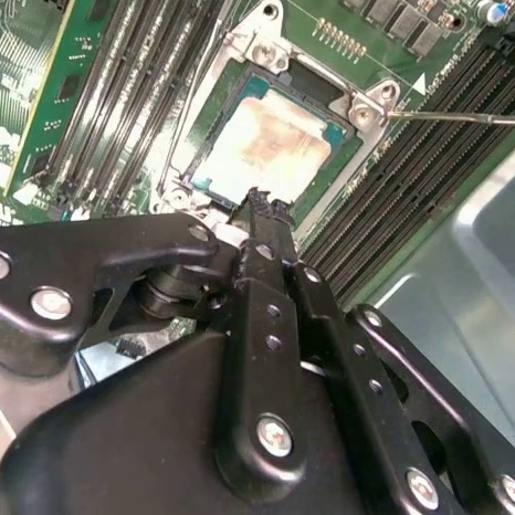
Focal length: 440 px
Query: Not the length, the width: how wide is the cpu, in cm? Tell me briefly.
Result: Just about 4.3 cm.
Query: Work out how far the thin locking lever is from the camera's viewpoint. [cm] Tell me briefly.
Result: 16.9 cm, roughly.
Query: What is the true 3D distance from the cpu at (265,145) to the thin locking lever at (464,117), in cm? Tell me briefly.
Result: Somewhere around 7.8 cm.
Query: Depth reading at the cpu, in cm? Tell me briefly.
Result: Estimated at 17.8 cm.
